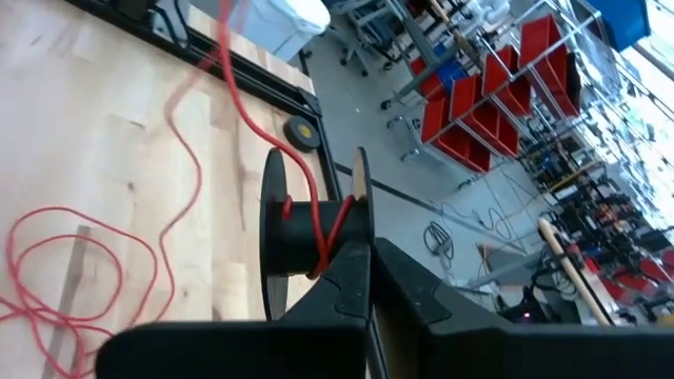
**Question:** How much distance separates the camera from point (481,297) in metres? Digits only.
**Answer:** 2.74

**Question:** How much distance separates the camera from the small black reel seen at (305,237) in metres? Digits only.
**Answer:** 0.12

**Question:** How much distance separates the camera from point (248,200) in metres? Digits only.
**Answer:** 0.48

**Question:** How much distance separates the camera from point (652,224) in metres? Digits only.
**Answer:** 3.75

